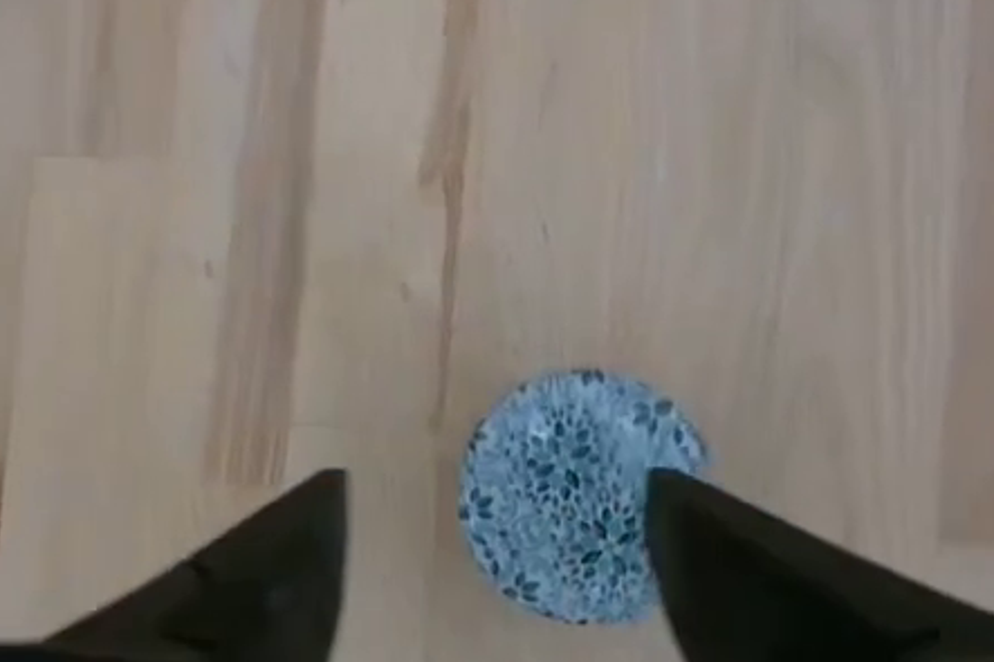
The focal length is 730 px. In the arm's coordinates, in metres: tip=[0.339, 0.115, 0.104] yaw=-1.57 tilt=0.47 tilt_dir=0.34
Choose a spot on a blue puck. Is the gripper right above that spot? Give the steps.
Blue puck: pixel (580, 497)
Where the gripper would land: (514, 476)
Error right in the image: about 0.015 m
Error up in the image: about -0.005 m
Image right, in the arm's axes = (cos(yaw), sin(yaw)) = (cos(-1.57), sin(-1.57)) = (0.001, -1.000)
Image up, in the arm's axes = (-sin(yaw), cos(yaw)) = (1.000, 0.001)
Move = error right * image right + error up * image up = 0.015 * (0.001, -1.000) + (-0.005) * (1.000, 0.001) = (-0.005, -0.015) m
Goal = tip + move = (0.339, 0.115) + (-0.005, -0.015) = (0.334, 0.100) m
Length of the move = sqrt((-0.005)^2 + (-0.015)^2) = 0.016 m
Lined up (within 0.02 m)? 0.016 < 0.02, so yes
